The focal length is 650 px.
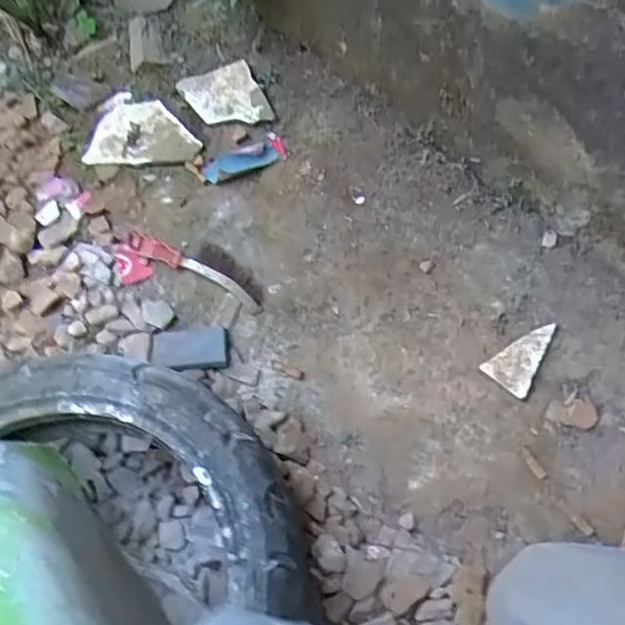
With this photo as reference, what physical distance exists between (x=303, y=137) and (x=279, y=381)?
365 mm

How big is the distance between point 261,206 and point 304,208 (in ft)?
0.195

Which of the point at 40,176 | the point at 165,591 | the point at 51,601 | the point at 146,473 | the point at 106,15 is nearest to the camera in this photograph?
the point at 51,601

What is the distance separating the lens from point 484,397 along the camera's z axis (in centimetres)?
75.2

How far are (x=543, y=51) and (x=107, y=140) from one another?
0.653m

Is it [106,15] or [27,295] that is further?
[106,15]

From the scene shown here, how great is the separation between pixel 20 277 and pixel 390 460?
57.2 centimetres

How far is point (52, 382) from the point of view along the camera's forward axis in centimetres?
66.5

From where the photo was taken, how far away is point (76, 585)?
351mm

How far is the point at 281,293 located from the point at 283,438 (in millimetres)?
194

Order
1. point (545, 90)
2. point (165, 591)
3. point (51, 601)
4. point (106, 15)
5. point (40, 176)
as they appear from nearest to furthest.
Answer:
1. point (51, 601)
2. point (165, 591)
3. point (545, 90)
4. point (40, 176)
5. point (106, 15)

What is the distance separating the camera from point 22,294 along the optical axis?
90.4 cm

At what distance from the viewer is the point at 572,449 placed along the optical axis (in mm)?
723

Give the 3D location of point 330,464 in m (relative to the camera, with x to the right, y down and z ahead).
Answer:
(0.021, 0.177, 0.759)

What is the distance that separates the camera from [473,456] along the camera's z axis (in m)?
0.733

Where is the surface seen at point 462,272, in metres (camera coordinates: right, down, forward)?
(0.188, -0.050, 0.817)

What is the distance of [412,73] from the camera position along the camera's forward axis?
806mm

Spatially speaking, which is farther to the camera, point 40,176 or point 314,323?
point 40,176

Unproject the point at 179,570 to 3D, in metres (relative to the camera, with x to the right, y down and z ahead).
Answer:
(-0.146, 0.283, 0.712)

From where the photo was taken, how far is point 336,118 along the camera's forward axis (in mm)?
925

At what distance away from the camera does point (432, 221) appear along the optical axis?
0.841 meters

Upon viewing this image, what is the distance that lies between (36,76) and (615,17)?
94.4 cm

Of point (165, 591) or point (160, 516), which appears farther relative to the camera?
point (160, 516)
